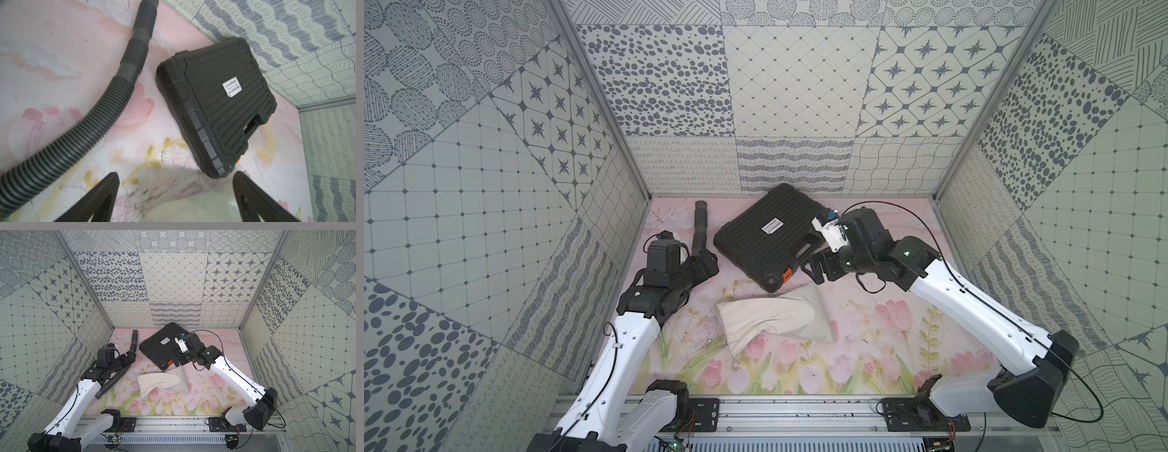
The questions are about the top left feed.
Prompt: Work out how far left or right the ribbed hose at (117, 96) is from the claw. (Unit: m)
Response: 0.106 m left

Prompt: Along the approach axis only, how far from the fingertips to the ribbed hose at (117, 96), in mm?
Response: 149 mm

